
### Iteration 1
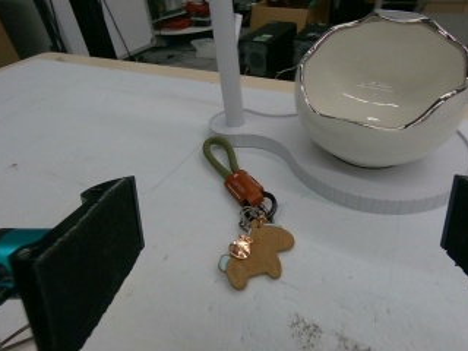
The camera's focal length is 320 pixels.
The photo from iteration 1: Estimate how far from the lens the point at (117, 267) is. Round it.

8 cm


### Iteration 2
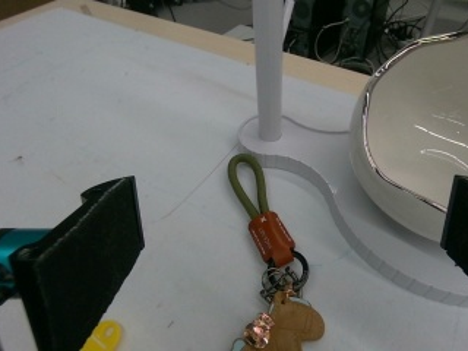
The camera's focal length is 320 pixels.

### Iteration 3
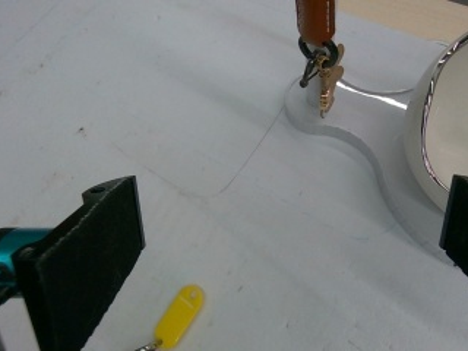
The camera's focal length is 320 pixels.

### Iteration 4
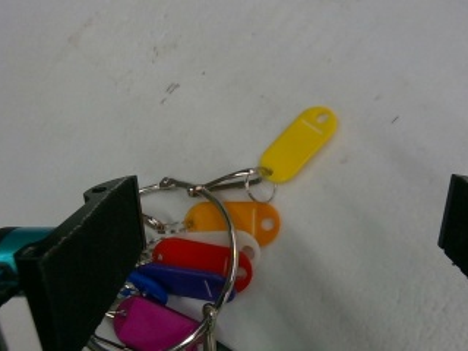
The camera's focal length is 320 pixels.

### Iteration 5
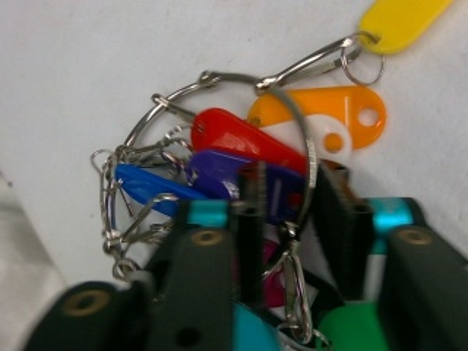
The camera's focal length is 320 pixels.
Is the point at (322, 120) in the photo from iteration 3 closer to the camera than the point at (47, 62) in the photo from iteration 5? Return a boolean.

false

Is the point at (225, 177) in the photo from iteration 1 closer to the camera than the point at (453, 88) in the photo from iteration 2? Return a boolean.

false


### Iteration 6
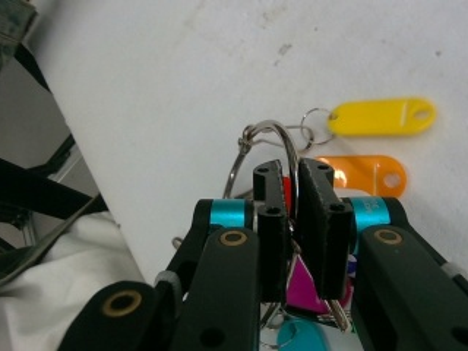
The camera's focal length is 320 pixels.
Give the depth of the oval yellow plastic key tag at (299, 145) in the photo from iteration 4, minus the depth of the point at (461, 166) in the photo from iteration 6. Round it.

4 cm

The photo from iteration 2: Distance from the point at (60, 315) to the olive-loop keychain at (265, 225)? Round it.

17 cm

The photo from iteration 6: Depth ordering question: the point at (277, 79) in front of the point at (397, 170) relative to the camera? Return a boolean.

false

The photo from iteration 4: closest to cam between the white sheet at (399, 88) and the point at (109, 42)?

the white sheet at (399, 88)

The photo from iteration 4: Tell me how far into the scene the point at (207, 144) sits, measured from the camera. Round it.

18 cm

